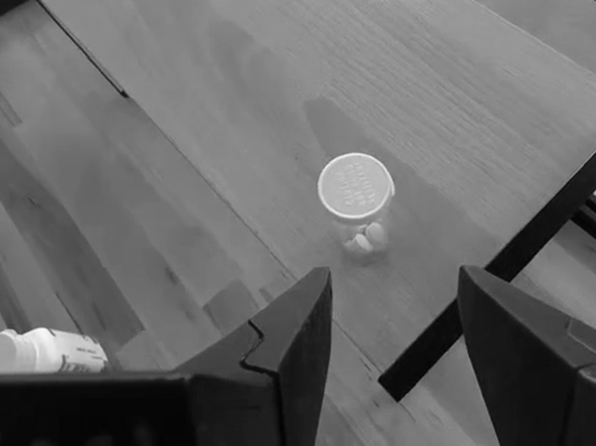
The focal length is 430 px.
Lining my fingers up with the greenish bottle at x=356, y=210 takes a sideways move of 12 mm left.
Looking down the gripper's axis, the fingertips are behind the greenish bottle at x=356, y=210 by 45 mm.
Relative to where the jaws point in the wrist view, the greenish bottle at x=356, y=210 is 3 mm up.
